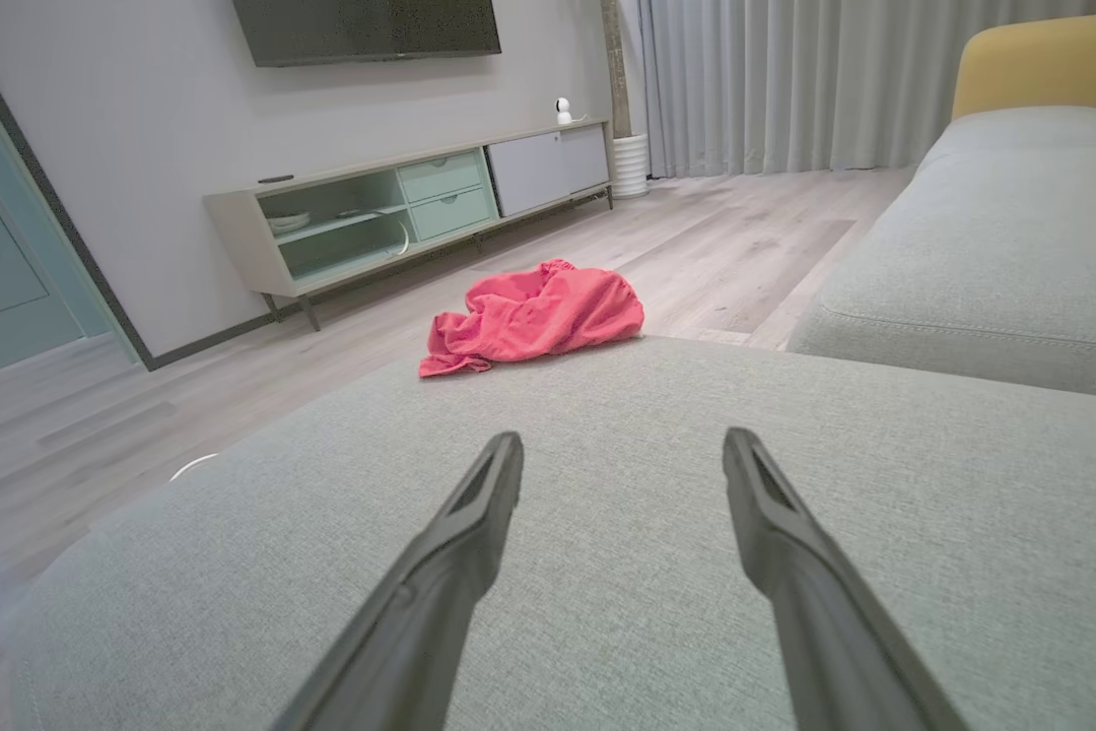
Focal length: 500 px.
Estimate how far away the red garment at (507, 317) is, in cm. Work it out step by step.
Actual size ≈ 20.1 cm
Opposite edges: (429, 336), (632, 289)
Apparent size = sqrt((632 - 429)^2 + (336 - 289)^2) = 208 px
Depth = focal length * actual size / apparent size = 500 * 20.1 / 208 = 48.3 cm
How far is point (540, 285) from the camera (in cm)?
51.5
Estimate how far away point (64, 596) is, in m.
0.296
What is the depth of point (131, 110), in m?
1.516
